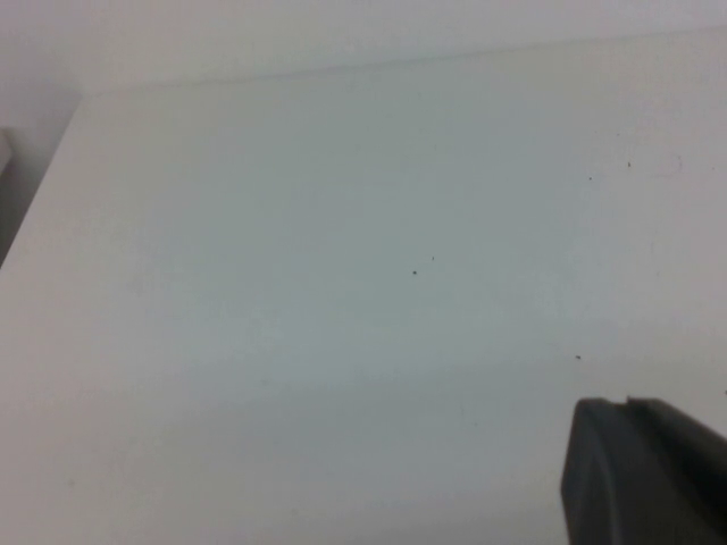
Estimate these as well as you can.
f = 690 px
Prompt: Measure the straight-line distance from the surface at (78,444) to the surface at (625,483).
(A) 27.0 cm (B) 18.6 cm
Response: A

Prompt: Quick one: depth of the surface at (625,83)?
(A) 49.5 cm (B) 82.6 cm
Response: A

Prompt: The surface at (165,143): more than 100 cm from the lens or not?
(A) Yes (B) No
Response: B

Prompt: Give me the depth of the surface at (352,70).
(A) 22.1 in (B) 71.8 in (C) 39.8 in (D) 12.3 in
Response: A

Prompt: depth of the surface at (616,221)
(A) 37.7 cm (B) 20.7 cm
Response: A

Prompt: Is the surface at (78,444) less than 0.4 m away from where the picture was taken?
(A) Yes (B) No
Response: A

